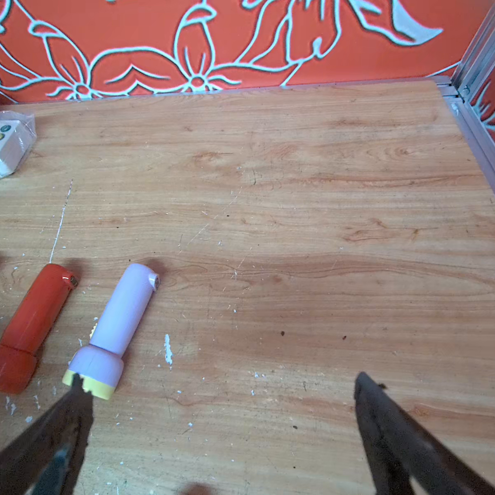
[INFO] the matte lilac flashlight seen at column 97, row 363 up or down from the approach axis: Down.
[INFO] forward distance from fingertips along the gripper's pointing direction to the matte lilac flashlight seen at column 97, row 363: 111 mm.
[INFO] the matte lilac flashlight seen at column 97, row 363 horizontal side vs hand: Left.
